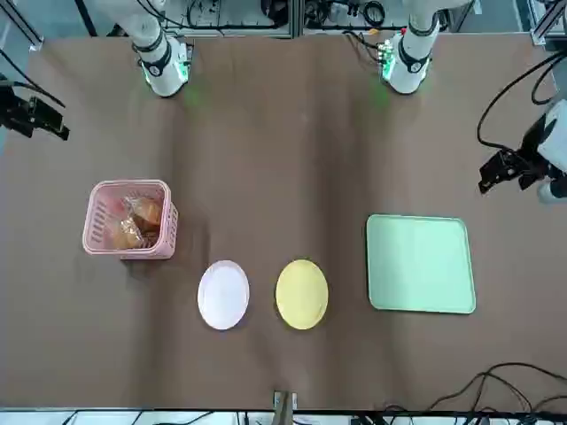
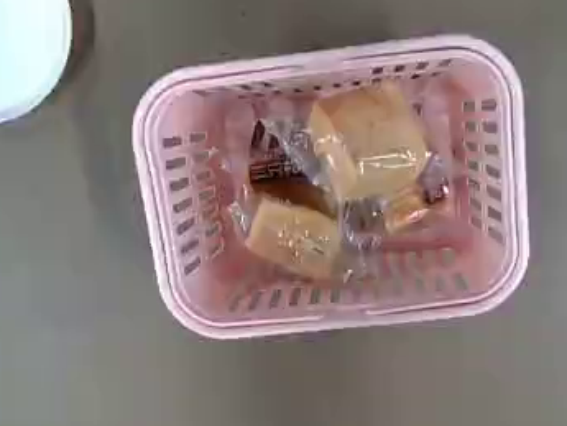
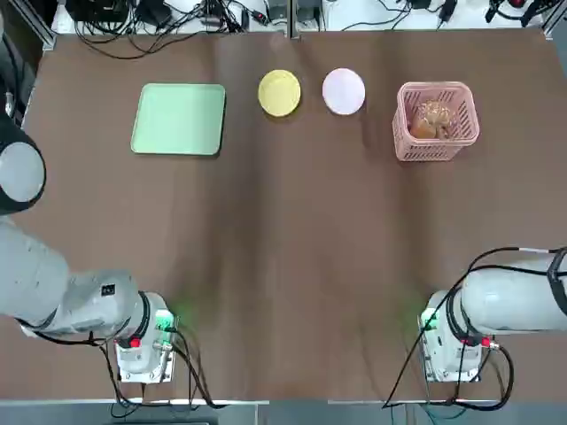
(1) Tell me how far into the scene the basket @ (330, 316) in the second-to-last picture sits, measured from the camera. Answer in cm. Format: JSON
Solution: {"answer_cm": 47.8}
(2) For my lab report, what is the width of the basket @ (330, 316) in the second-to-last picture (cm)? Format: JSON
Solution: {"answer_cm": 27.5}
